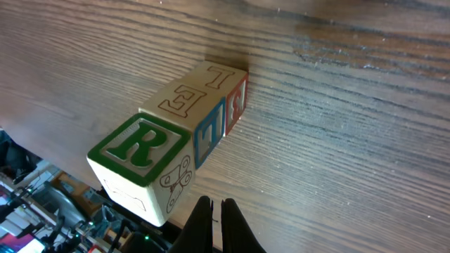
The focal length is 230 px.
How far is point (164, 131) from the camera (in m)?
0.094
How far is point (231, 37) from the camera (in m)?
0.126
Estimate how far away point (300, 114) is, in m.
0.135
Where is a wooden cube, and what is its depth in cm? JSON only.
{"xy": [141, 159], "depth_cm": 8.4}
